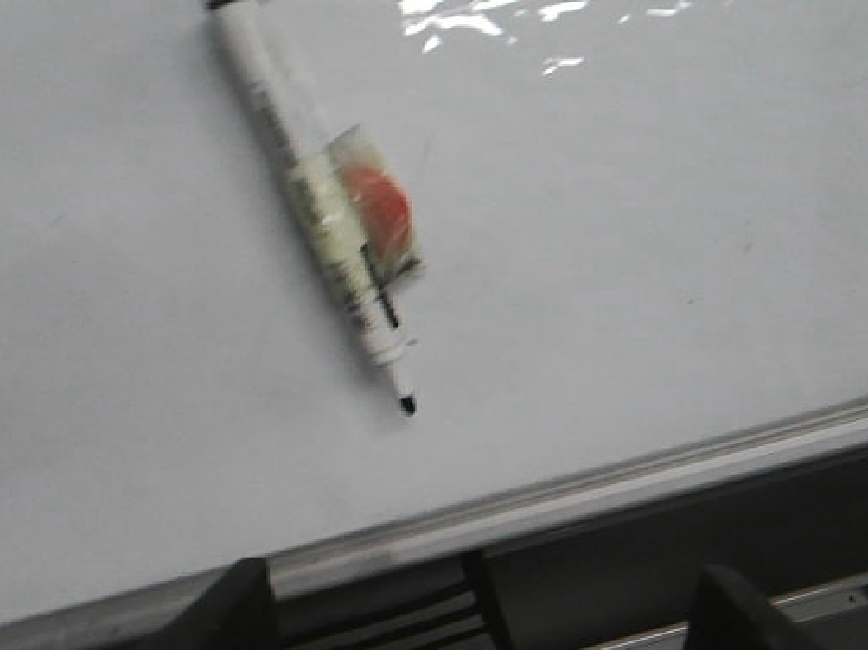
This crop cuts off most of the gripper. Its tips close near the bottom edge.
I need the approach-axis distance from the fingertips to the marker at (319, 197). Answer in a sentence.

Along where the gripper points, the separation between its tips and the marker at (319, 197) is 14.1 centimetres.

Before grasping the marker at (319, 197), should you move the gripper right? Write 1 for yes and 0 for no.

0

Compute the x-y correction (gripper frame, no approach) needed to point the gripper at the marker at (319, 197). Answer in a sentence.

The in-plane displacement from the gripper axis to the marker at (319, 197) amounts to 4.3 centimetres to the left and 3.6 centimetres up.

